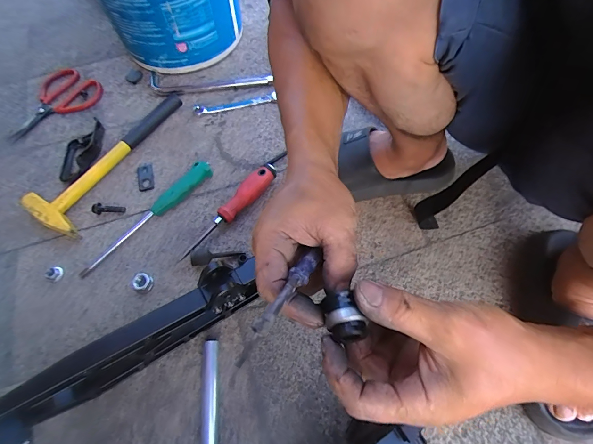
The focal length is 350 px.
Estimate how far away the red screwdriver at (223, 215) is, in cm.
53.0
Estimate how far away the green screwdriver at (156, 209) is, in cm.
53.7
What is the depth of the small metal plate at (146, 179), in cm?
58.2
